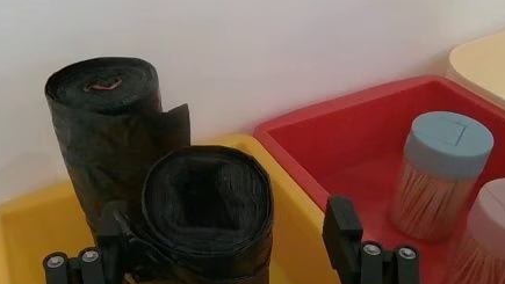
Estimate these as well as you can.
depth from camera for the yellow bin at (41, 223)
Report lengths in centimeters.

Estimated at 28.7 centimeters.

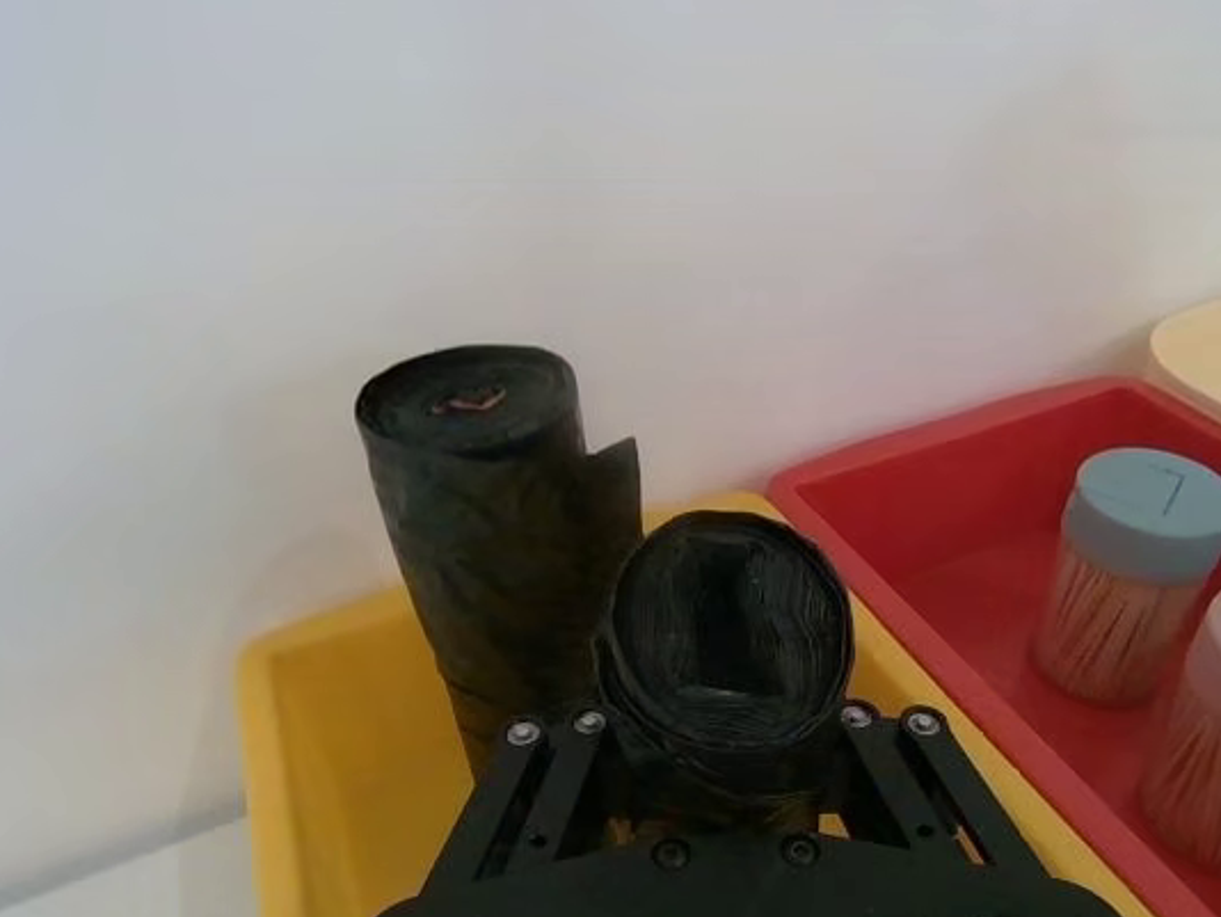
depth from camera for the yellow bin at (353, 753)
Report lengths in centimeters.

Estimated at 29.5 centimeters.

